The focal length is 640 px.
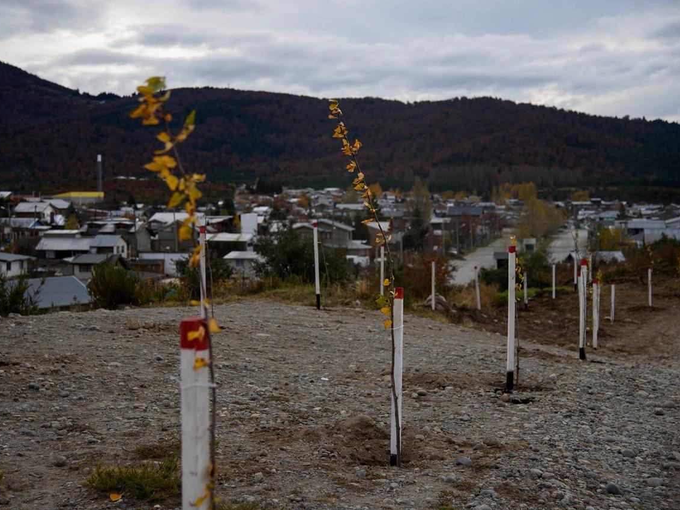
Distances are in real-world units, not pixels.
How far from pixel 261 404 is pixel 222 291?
26.0 feet

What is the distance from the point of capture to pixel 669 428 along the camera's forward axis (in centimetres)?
507

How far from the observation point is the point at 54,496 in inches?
121

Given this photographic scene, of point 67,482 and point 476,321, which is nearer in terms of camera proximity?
point 67,482

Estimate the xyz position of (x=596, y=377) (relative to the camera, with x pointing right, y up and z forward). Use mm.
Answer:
(2825, -1347, 7071)

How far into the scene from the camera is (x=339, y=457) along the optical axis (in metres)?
3.84

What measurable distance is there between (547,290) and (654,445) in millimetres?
18295

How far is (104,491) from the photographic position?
3.13 metres

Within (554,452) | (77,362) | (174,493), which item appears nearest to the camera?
(174,493)

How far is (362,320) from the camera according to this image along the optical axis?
10.0 meters

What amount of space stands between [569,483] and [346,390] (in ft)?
7.82

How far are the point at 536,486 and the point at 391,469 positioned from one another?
2.63ft

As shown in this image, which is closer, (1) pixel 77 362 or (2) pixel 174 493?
(2) pixel 174 493

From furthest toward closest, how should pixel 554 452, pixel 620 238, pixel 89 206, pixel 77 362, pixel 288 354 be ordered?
pixel 89 206 > pixel 620 238 > pixel 288 354 > pixel 77 362 > pixel 554 452

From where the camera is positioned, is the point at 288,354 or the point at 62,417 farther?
the point at 288,354

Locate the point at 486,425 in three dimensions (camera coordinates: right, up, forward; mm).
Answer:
(1088, -1269, 4750)

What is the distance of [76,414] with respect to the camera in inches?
173

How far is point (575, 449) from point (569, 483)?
2.37 feet

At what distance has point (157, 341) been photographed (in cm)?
692

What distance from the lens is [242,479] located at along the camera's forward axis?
336 centimetres

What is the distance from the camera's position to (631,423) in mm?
5108

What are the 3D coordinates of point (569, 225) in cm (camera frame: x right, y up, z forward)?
(354, 45, 991)

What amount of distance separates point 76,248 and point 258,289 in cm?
3232
